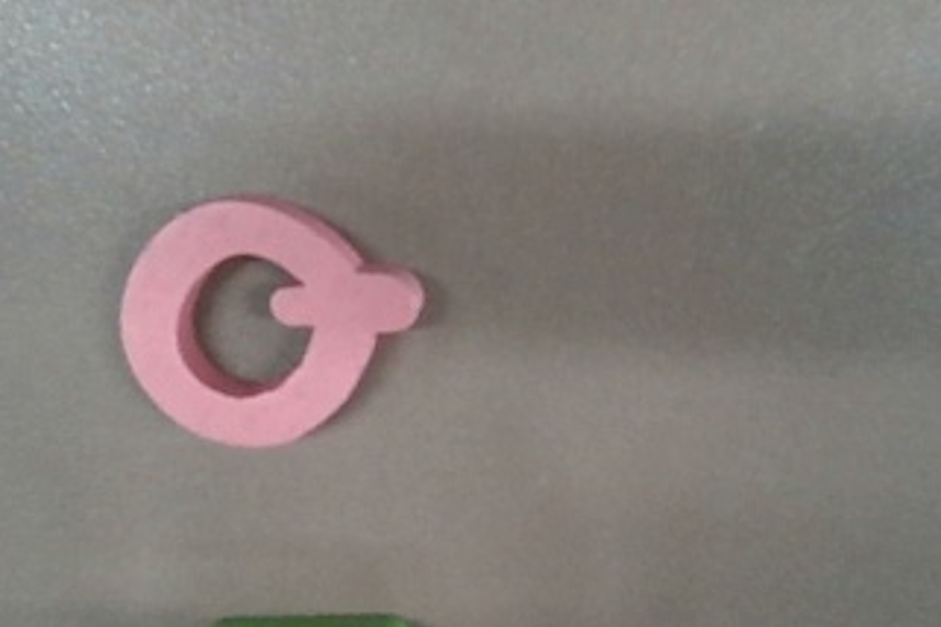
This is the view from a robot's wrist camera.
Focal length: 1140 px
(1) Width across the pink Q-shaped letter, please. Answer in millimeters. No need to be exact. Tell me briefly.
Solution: Something like 32mm.
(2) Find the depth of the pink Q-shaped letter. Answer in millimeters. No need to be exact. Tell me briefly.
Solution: Roughly 146mm from the viewpoint.
